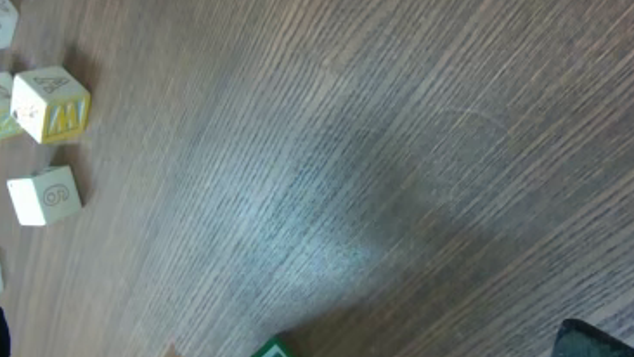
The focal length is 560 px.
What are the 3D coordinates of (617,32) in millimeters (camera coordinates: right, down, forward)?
(88, -43, 167)

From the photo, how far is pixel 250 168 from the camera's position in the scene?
26.4cm

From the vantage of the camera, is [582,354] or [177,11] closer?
[582,354]

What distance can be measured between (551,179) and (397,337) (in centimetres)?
9.9

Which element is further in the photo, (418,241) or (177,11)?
(177,11)

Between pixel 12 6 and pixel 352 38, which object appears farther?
pixel 12 6

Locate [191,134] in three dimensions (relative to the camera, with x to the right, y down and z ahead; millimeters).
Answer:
(-63, -22, 279)

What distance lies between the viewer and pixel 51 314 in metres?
0.43

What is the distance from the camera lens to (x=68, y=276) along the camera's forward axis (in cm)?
39.5

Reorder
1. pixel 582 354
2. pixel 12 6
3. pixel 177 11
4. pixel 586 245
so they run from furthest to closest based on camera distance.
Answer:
pixel 12 6
pixel 177 11
pixel 586 245
pixel 582 354

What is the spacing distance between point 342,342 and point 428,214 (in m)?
0.08

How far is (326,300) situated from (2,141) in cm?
27.5

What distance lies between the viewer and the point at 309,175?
0.808 feet

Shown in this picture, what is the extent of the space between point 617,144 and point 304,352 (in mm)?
175

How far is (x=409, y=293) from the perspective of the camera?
238 mm

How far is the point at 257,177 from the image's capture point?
264mm

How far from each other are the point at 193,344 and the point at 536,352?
0.20 metres

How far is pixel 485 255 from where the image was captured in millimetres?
214

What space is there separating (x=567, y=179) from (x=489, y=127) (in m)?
0.03

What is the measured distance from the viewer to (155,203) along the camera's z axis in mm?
313

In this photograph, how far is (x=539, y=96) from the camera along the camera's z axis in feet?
0.61

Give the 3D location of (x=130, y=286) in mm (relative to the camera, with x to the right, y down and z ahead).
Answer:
(-118, 68, 354)

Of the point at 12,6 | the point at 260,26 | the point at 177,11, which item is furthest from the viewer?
the point at 12,6
